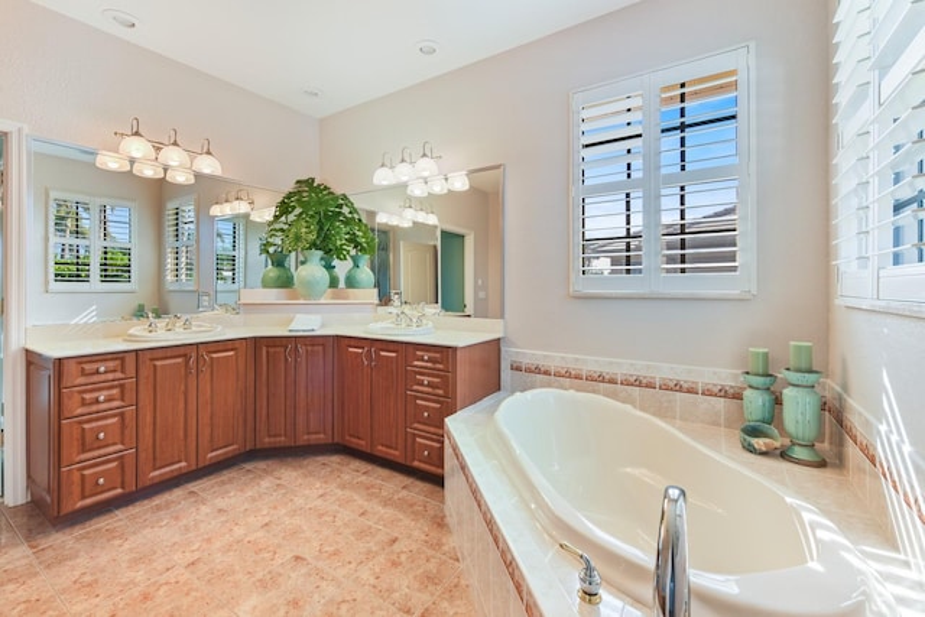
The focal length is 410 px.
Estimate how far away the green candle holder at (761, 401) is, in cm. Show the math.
Edges: (759, 374), (758, 422)
True size ≈ 22.3 cm
Apparent size = √((759 - 758)² + (422 - 374)²) = 48 px
Distance = focal length · true size / apparent size = 410 · 22.3 / 48 = 190.5 cm
